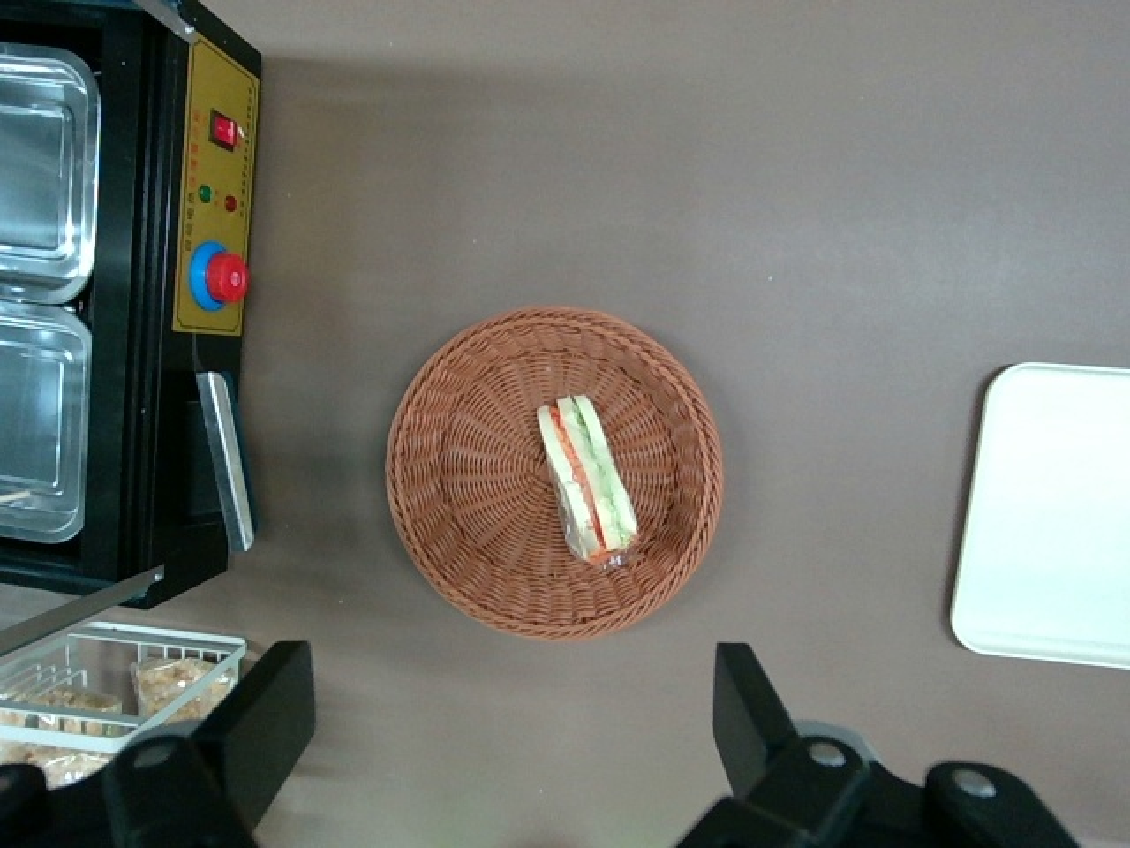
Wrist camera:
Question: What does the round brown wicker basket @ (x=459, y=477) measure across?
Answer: 29.1 centimetres.

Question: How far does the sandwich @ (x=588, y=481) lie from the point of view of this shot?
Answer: 58.1 centimetres.

